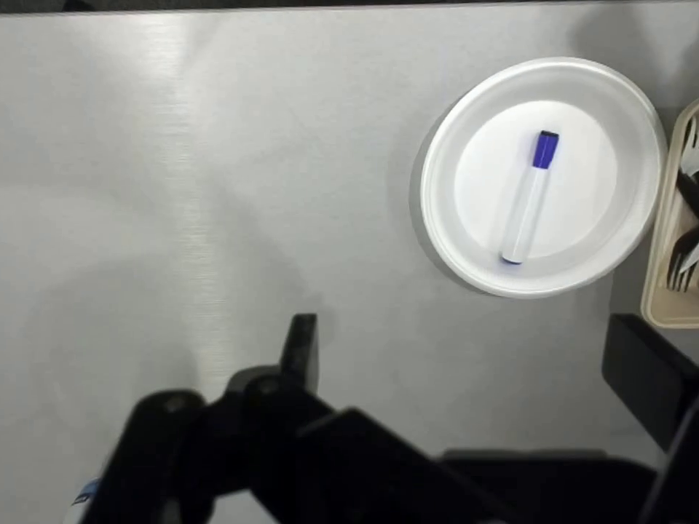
Prompt: does the surface at (x=59, y=222) sit further than 39 centimeters away from the lens
(yes/no)
Response: yes

Prompt: does the white plate at (x=580, y=196) sit further than 25 centimeters away from the lens
(yes/no)
Response: yes

Prompt: does the surface at (x=103, y=368) sit further than 90 centimeters away from the lens
(yes/no)
Response: no

Prompt: does the surface at (x=57, y=58) sit further than 20 centimeters away from the lens
(yes/no)
Response: yes

